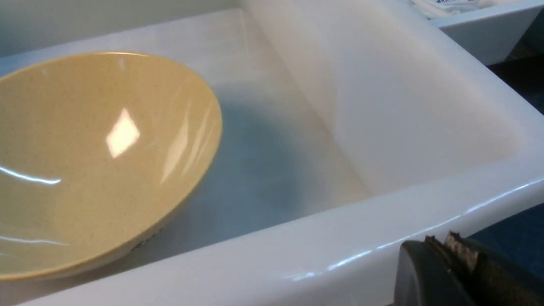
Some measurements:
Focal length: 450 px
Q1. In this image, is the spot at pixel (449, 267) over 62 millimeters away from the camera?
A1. Yep.

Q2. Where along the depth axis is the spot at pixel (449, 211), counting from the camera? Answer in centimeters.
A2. About 19.1 centimeters.

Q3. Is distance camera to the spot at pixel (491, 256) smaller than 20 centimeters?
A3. Yep.

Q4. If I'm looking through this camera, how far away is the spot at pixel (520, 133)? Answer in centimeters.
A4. About 21.4 centimeters.

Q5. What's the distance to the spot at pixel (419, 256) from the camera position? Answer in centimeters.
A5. About 10.5 centimeters.

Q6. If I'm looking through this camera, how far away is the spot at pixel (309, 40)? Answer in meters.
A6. About 0.430 meters.

